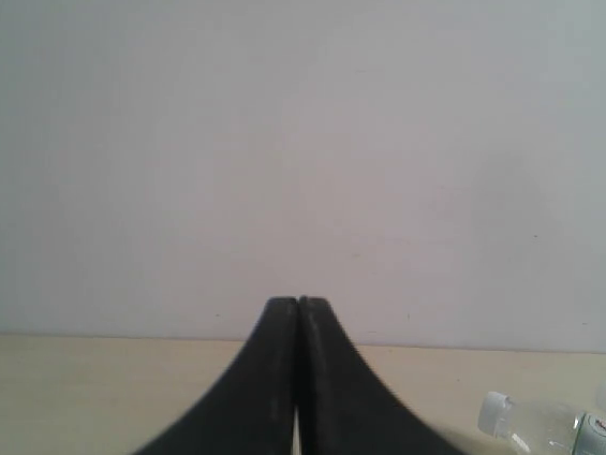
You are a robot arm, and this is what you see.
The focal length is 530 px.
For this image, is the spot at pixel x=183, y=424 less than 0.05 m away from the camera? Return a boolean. false
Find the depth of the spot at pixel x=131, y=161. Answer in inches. roughly 24.9 in
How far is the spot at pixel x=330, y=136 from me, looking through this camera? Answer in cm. roughly 63.7 cm
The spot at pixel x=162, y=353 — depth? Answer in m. roughly 0.670 m
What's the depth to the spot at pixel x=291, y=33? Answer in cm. roughly 59.2 cm
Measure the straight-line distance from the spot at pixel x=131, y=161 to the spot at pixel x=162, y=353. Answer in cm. roughly 24.1 cm
